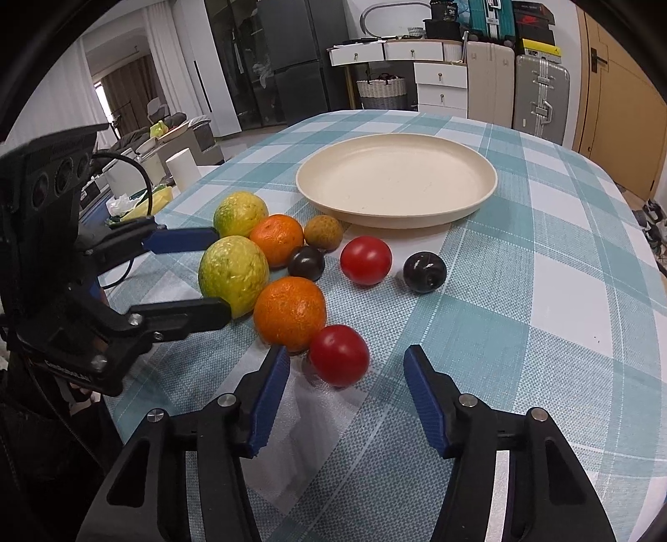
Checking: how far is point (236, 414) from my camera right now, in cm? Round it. 7 cm or so.
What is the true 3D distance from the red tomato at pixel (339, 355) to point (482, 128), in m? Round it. My estimate is 0.54 m.
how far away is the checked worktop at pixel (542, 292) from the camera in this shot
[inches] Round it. The camera is 6 in from the checked worktop at pixel (542, 292).
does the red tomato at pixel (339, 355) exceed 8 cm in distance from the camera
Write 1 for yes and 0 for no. 1
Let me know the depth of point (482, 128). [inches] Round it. Depth: 16 in.
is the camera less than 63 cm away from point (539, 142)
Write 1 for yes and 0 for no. 1
